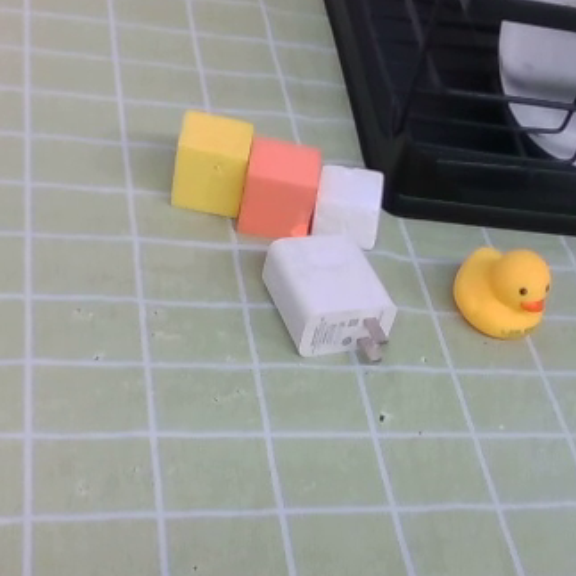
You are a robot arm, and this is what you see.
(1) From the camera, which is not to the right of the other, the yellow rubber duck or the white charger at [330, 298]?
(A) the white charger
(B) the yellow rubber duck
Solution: (A) the white charger
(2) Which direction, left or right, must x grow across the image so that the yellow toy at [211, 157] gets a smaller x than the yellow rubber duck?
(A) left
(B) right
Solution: (B) right
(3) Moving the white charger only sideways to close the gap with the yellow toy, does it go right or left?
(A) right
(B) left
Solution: (B) left
